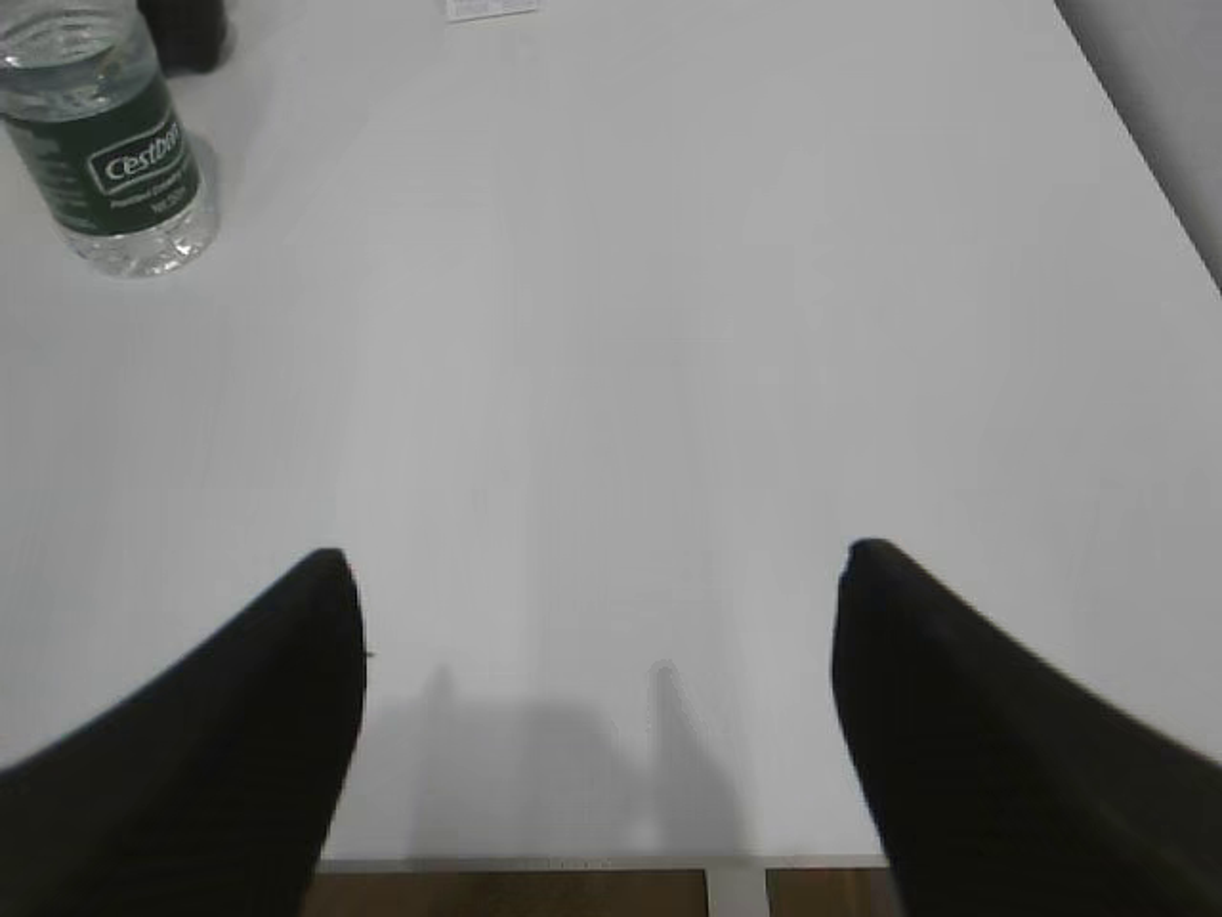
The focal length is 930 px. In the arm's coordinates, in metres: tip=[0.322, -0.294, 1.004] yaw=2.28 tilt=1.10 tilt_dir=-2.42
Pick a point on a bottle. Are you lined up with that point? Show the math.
Bottle: pixel (86, 109)
Where the gripper would land if lowered straight down: (615, 912)
Offset right in the picture ≈ -0.171 m
Offset up in the picture ≈ 0.228 m
Picture right, in the arm's axes = (cos(yaw), sin(yaw)) = (cos(2.28), sin(2.28)) = (-0.651, 0.759)
Picture up, in the arm's axes = (-sin(yaw), cos(yaw)) = (-0.759, -0.651)
Move = offset right * picture right + offset up * picture up = -0.171 * (-0.651, 0.759) + 0.228 * (-0.759, -0.651) = (-0.062, -0.278) m
New position = tip + move = (0.322, -0.294) + (-0.062, -0.278) = (0.260, -0.572) m
Length of the move = sqrt((-0.062)^2 + (-0.278)^2) = 0.285 m
Lined up (within 0.02 m)? 0.285 >= 0.02, so no
